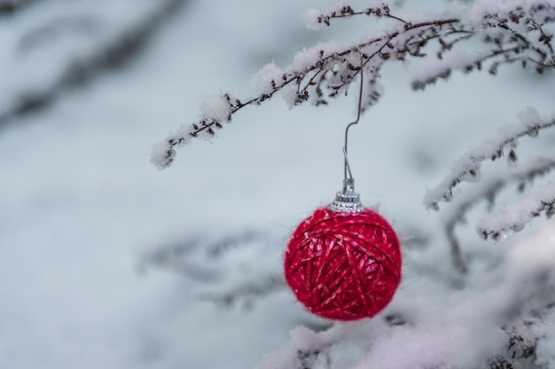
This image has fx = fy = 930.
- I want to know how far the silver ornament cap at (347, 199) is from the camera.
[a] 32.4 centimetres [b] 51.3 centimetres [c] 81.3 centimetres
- a
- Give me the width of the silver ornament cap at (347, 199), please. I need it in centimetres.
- 1.2 centimetres
